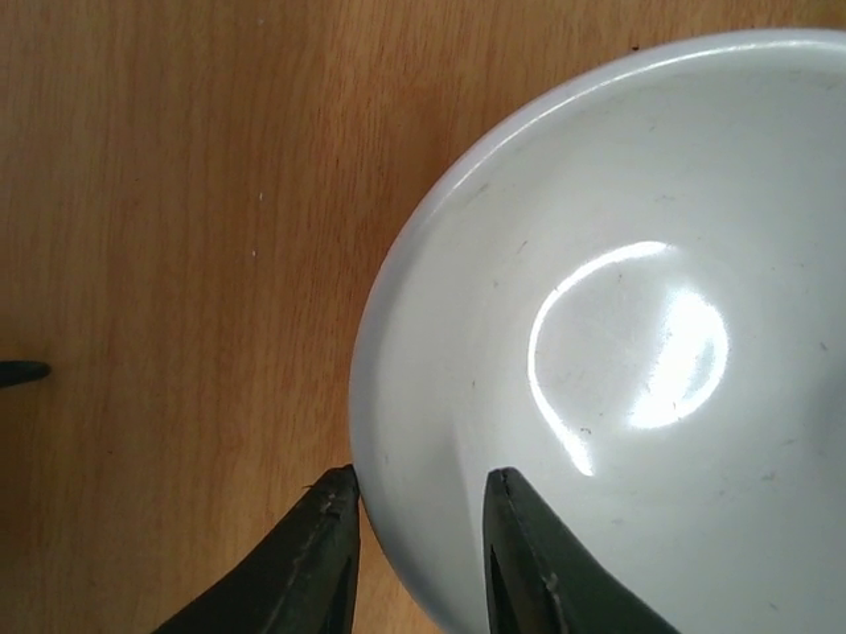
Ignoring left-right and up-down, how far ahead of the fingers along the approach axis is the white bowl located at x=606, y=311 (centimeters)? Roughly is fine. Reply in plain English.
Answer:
Measured along the approach axis, the fingertips are short of the white bowl by 5 centimeters.
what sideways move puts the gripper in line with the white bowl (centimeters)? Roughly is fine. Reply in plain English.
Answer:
The arm's lateral step to align the jaws with the white bowl is 5 centimeters right.
